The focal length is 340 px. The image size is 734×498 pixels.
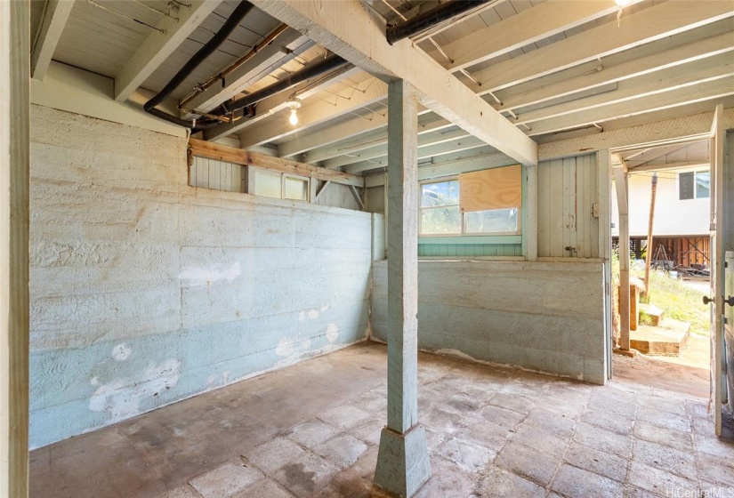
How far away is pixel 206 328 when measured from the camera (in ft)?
11.0

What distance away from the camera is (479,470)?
2094 mm

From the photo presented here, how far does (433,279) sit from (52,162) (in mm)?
3946

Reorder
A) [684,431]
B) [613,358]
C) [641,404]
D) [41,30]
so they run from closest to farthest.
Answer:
[41,30] → [684,431] → [641,404] → [613,358]

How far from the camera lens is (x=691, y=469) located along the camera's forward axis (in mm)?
2080

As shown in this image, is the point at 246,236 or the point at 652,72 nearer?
the point at 652,72

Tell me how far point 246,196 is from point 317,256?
1.21 metres

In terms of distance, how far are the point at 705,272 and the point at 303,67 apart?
49.7 ft

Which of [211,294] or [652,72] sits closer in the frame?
[652,72]

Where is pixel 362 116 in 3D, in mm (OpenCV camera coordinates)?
(-45, -1331, 3418)

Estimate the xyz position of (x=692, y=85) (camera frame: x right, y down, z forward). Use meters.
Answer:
(2.59, -1.30, 2.71)

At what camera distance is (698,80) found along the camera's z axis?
2473 mm

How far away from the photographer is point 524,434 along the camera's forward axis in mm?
2498

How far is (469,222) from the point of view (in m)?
4.67

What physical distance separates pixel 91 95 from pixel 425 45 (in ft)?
8.38

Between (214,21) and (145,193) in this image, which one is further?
(145,193)

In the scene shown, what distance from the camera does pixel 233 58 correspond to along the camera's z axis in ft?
7.91

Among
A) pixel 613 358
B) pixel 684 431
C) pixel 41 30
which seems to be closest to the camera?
pixel 41 30

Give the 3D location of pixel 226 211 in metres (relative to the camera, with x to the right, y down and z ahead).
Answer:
(-1.44, -0.39, 3.51)

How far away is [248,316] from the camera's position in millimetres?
3693

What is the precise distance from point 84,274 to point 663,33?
415 cm

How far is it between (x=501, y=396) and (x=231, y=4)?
3620mm

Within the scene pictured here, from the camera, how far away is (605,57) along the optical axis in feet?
8.11
